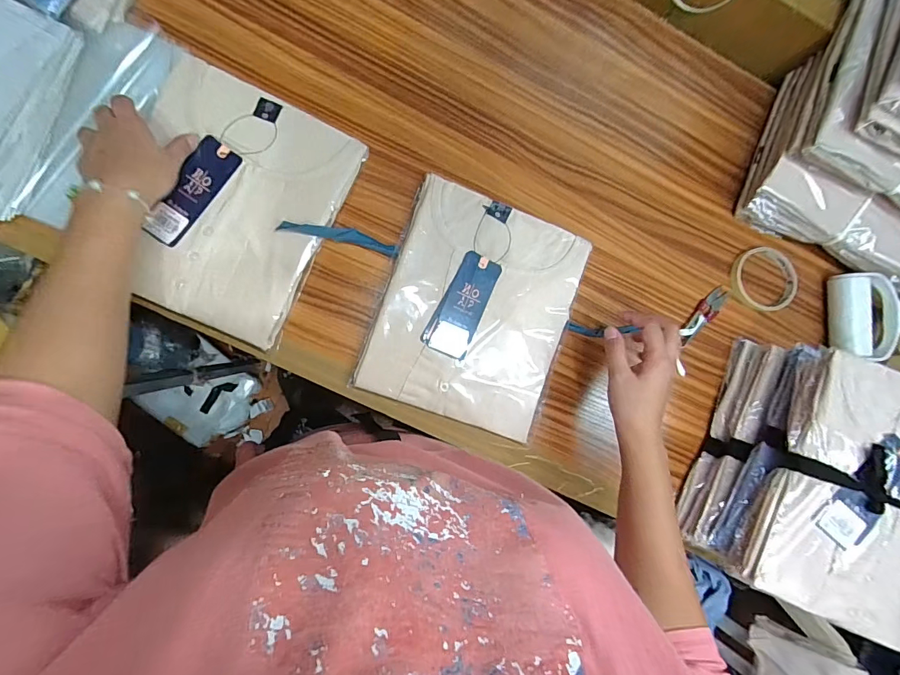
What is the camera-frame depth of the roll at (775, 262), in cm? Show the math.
Edges: (729, 279), (798, 279)
Physical size across the view ≈ 8.9 cm
Size in pixels = 798 - 729 = 69 px
Focal length ≈ 420 px
Depth = focal length · physical size / size in pixels = 420 · 8.9 / 69 = 54.2 cm
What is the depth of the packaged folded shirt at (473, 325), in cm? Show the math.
Edges: (510, 206), (437, 414)
Physical size across the view ≈ 25.6 cm
Size in pixels = √((510 - 437)² + (414 - 206)²) = 220 px
Depth = focal length · physical size / size in pixels = 420 · 25.6 / 220 = 48.9 cm
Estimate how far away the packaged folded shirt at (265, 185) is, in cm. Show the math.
Edges: (273, 95), (168, 309)
Physical size across the view ≈ 25.3 cm
Size in pixels = √((273 - 168)² + (309 - 95)²) = 238 px
Depth = focal length · physical size / size in pixels = 420 · 25.3 / 238 = 44.6 cm
